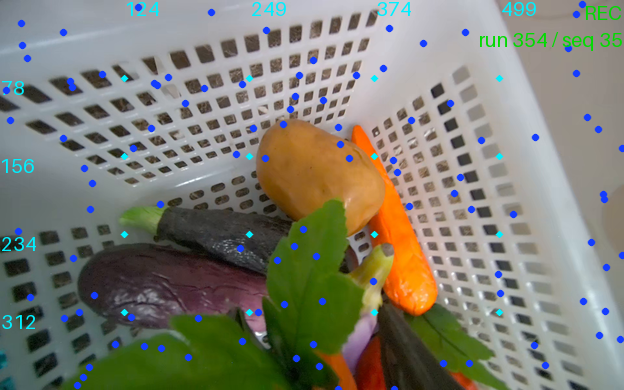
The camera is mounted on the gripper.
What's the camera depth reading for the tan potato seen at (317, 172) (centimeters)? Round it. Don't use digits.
Thirteen centimetres
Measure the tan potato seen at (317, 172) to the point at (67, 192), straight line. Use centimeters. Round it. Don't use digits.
Thirteen centimetres
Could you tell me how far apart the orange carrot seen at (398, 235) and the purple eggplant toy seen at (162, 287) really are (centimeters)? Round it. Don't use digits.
Fifteen centimetres
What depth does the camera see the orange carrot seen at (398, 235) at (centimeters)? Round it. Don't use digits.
Sixteen centimetres
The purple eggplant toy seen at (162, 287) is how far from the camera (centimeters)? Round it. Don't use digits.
Eleven centimetres
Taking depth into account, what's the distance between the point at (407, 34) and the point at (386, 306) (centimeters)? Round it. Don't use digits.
Thirteen centimetres
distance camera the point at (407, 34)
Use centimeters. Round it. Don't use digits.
Twelve centimetres
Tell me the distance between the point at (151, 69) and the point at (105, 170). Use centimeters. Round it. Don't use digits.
Seven centimetres
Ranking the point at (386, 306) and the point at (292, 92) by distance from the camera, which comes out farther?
The point at (292, 92)
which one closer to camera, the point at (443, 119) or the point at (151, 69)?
The point at (151, 69)
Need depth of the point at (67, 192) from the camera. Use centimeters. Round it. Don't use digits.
Twelve centimetres
